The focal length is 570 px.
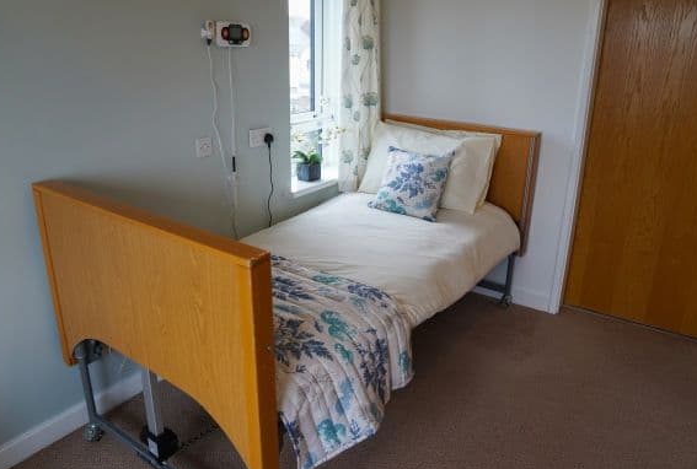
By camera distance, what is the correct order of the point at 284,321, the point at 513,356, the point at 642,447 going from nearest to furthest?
1. the point at 284,321
2. the point at 642,447
3. the point at 513,356

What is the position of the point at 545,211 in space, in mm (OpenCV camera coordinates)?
(1053, -122, 3040)

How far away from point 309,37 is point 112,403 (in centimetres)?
207

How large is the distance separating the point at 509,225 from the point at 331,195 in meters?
1.01

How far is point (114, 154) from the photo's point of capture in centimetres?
210

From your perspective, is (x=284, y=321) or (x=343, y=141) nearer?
(x=284, y=321)

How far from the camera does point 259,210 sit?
2.82 meters

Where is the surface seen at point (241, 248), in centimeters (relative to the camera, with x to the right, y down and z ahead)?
(-25, 3, 134)

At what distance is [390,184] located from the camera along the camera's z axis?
116 inches

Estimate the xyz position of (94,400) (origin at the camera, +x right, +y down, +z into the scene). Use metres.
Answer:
(-0.96, 0.63, 2.15)

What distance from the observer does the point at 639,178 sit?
9.18ft

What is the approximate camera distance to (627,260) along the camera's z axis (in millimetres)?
2943

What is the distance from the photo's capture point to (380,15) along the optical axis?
3243mm

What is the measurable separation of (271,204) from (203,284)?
1.50m

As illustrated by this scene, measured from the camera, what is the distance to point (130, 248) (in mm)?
1585

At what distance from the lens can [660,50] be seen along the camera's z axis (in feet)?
8.54

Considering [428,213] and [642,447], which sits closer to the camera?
[642,447]

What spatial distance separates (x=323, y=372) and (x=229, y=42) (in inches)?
58.0

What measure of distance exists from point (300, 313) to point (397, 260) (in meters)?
0.62

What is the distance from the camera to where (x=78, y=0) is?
6.20ft

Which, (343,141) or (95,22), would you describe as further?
(343,141)

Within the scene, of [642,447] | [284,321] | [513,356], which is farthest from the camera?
[513,356]

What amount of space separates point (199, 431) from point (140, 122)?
121 centimetres
